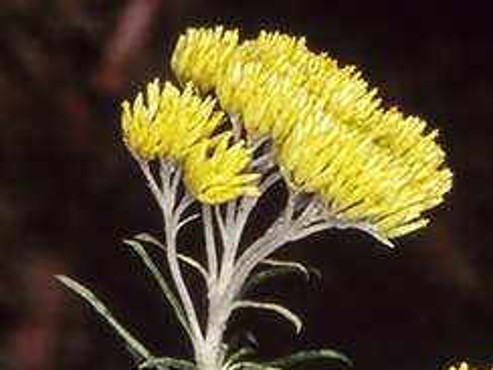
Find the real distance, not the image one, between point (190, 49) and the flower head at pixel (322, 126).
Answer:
2.7 centimeters.
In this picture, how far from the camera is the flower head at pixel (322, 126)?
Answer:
33.9 centimeters.
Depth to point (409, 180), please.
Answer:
34.8 centimeters.
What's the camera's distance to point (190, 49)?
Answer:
35.0 centimeters.
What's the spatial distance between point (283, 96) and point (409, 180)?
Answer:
2.4 centimeters.
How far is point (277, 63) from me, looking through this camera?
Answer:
34.7 centimeters.
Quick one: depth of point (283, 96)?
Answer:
33.9 centimeters.
